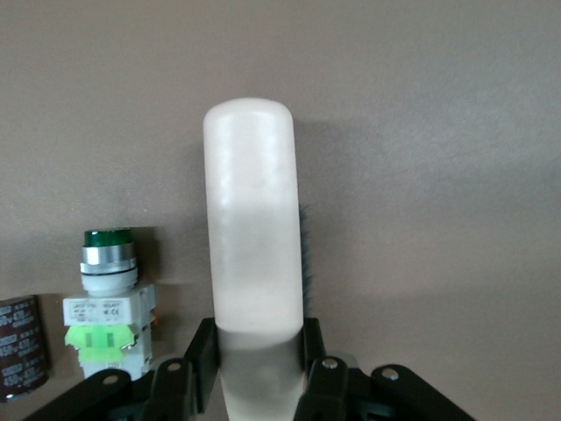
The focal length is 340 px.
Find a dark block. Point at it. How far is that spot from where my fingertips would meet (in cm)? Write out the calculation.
Where the fingertips would meet: pixel (260, 335), depth: about 16.4 cm
Dark block: pixel (19, 346), depth: about 18.9 cm
Forward = object depth - fingertip depth = 18.9 - 16.4 = 2.5 cm
Right of the fingertips: about -13.7 cm
Down from the fingertips: about 1.6 cm
Total distance = sqrt(forward^2 + right^2 + down^2) = sqrt(2.5^2 + (-13.7)^2 + 1.6^2) = 14.0 cm
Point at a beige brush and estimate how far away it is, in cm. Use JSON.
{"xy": [254, 218], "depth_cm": 13.7}
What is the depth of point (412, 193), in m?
0.183
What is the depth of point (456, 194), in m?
0.181
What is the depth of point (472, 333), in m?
0.184
